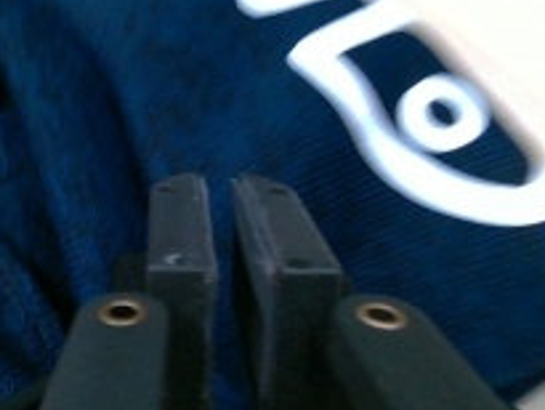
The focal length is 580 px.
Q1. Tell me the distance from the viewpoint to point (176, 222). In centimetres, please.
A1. Approximately 8.4cm.

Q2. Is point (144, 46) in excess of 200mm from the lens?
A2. no

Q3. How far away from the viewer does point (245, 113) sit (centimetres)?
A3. Looks like 12.8cm.

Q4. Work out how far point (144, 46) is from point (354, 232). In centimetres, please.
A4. Roughly 6.5cm in a straight line.

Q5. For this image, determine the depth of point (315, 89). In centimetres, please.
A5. About 13.3cm from the camera.

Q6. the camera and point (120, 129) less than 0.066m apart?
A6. no

